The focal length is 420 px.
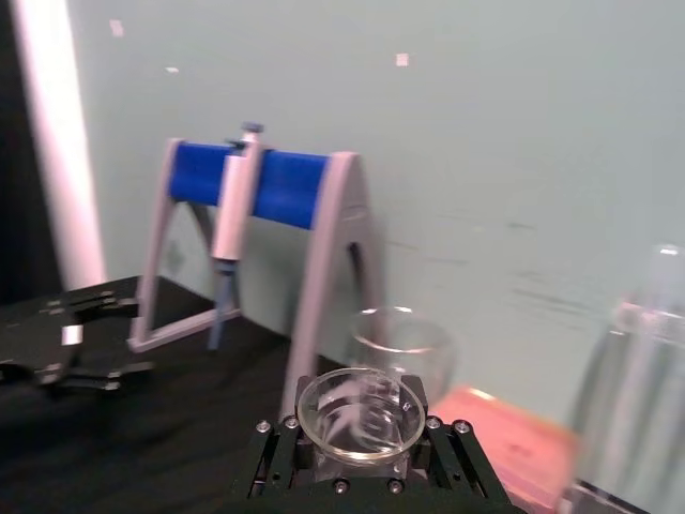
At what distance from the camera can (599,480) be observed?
1.178ft

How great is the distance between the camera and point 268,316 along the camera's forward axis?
2.074 ft

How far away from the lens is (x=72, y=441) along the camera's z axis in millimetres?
392

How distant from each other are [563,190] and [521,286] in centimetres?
9.0

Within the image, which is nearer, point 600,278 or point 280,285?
point 600,278

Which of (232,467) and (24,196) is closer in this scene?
(232,467)

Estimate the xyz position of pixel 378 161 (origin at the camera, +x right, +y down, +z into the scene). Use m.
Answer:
(0.041, -0.102, 0.446)

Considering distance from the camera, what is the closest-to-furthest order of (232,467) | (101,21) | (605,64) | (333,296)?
(605,64) → (232,467) → (333,296) → (101,21)

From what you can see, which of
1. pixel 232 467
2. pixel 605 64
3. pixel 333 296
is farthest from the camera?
pixel 333 296

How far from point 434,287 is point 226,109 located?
0.388m

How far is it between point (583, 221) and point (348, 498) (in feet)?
1.025

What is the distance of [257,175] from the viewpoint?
0.418 metres

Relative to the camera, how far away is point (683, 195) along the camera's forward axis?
288 mm

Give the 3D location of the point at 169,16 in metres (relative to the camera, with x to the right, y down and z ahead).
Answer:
(-0.261, -0.369, 0.640)

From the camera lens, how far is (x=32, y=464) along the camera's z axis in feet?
1.198

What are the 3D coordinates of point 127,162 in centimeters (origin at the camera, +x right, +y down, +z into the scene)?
(-42.0, -18.9, 83.1)

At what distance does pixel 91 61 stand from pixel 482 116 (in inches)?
32.88

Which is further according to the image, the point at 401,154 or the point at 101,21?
the point at 101,21

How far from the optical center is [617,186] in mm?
312

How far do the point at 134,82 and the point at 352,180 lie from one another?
1.941ft

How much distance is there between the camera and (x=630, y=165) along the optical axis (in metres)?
0.303

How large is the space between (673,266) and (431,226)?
0.195 meters

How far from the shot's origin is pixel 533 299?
1.216ft
